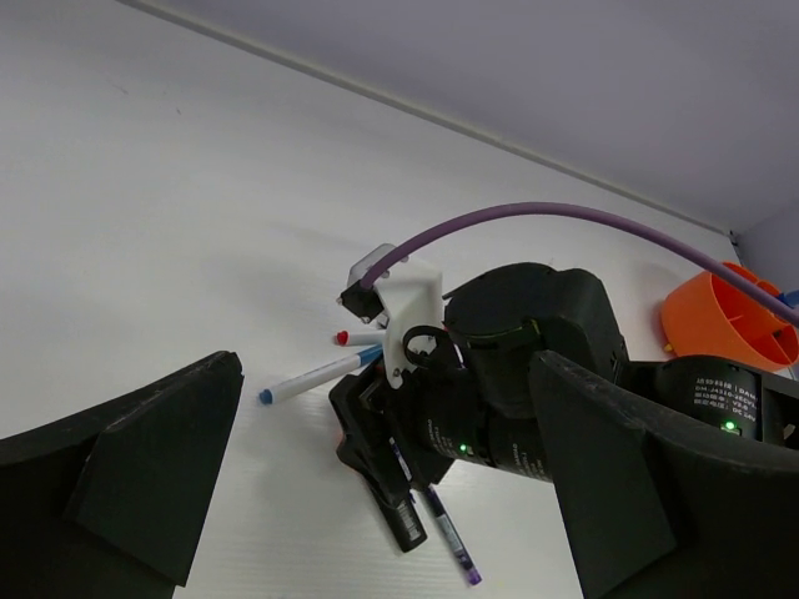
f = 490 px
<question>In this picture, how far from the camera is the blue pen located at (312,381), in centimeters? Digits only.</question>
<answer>40.5</answer>
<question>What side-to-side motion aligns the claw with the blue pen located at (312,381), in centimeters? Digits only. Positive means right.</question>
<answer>-6.9</answer>
